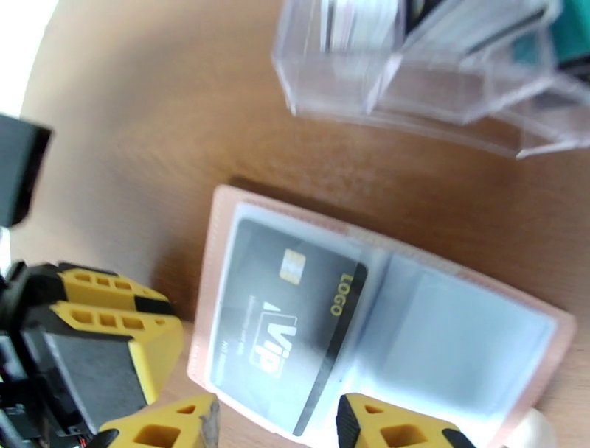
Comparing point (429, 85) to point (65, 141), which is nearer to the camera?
point (429, 85)

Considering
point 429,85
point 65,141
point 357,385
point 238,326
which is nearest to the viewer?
point 429,85

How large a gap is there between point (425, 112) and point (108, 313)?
0.148 metres

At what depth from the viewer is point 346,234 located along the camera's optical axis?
0.379 ft

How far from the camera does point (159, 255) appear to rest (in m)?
0.163

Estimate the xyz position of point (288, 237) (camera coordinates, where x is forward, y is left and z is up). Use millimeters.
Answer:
(121, 1, 2)

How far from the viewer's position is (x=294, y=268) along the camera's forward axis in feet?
0.398

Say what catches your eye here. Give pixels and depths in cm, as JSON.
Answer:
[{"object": "holder", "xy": [456, 331], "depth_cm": 9.8}]

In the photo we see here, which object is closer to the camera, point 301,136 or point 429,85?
point 429,85

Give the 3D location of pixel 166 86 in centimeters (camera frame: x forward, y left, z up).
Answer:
(15.0, 7.1, 9.0)

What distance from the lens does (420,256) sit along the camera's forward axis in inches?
4.13

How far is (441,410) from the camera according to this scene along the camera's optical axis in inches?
3.99

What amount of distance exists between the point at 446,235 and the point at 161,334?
11.8 centimetres

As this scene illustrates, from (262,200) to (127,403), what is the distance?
0.354ft

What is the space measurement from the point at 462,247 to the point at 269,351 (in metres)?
0.090

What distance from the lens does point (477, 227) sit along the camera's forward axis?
3.73 inches

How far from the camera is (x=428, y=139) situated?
0.324 ft

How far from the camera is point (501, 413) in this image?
0.292 ft
